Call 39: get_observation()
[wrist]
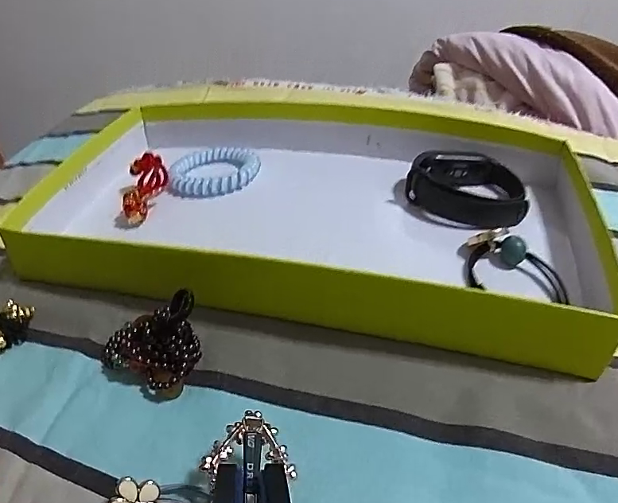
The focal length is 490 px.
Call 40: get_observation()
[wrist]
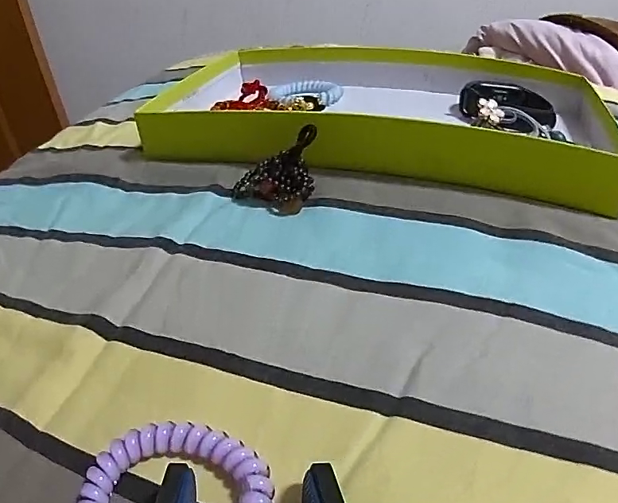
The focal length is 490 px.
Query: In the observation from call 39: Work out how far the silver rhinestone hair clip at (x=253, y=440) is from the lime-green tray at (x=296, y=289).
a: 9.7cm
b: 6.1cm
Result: b
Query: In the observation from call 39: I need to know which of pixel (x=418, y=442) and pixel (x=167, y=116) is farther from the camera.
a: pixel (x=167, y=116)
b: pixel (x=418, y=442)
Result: a
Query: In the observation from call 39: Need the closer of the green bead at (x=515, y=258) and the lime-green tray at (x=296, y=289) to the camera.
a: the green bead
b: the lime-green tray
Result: b
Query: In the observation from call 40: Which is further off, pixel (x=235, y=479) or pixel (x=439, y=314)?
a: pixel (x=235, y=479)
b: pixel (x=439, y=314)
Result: b
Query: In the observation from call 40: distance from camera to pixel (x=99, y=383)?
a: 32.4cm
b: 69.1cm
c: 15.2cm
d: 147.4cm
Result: c
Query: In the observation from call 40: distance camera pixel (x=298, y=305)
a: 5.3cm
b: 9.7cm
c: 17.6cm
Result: c
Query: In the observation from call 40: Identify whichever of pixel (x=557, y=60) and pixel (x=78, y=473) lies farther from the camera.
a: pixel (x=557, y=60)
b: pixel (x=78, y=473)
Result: a
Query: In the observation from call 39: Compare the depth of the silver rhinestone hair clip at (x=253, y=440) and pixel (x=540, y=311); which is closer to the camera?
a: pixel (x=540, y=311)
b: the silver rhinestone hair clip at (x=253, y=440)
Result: b
